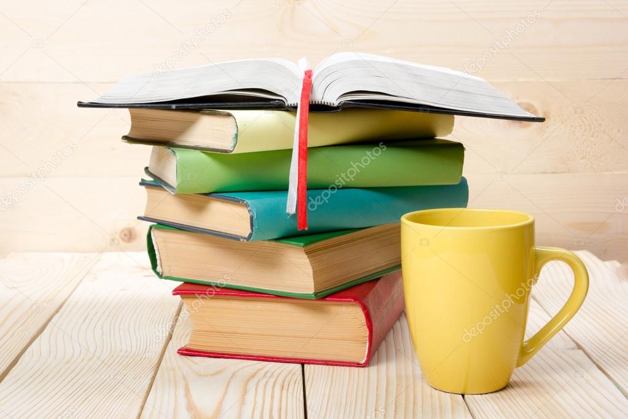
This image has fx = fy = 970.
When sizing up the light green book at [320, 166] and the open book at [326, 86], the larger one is the open book.
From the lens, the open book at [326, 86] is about 59.3 centimeters away.
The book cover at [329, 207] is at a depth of 61.2 centimeters.
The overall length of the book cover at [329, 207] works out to 21.1 centimeters.
